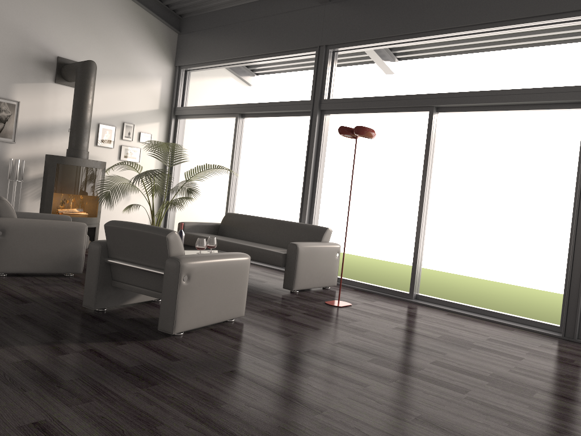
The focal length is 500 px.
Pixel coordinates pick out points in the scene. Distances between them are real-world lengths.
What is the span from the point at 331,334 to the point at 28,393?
7.23 ft

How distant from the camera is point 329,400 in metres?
2.61

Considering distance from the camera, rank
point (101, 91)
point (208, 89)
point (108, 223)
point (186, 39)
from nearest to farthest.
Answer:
point (108, 223)
point (101, 91)
point (186, 39)
point (208, 89)

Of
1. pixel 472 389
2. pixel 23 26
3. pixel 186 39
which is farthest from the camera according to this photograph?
pixel 186 39

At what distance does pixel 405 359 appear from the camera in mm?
3464

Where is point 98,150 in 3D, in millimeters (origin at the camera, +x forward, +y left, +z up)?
(7858, 3002, 747)

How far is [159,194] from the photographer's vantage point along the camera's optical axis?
8.50m

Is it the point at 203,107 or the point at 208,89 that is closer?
the point at 203,107

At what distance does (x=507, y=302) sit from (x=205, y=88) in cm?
624

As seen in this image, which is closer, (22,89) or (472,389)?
(472,389)

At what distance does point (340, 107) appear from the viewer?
255 inches

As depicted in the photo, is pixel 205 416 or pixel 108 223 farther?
pixel 108 223

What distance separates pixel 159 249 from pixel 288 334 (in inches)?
45.5

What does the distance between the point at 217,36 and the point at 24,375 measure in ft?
21.6

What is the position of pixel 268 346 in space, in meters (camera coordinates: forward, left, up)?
(3.43, 0.15, -1.01)

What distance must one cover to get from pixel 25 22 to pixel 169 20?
2.42 m

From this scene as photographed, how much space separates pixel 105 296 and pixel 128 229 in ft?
2.03

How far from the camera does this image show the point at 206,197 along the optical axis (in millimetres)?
9587

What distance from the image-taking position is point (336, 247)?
590 cm

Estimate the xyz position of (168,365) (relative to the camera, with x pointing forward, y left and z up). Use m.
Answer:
(2.85, 0.69, -0.95)

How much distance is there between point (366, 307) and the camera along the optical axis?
16.7 feet

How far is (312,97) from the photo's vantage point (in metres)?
6.73

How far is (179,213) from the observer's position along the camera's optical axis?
29.9ft
